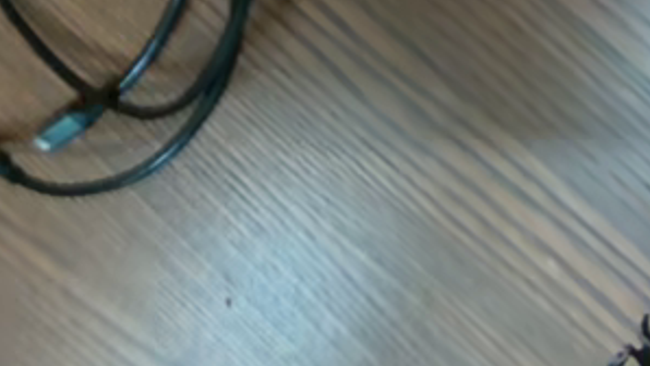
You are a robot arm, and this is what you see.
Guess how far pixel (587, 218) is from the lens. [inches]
~9.0 in
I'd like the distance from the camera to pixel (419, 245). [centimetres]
~24.8 cm
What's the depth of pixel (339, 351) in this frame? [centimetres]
~27.2 cm
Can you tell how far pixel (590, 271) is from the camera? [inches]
~9.2 in
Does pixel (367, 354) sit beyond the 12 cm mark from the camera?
yes
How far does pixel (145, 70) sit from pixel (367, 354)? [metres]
~0.132 m
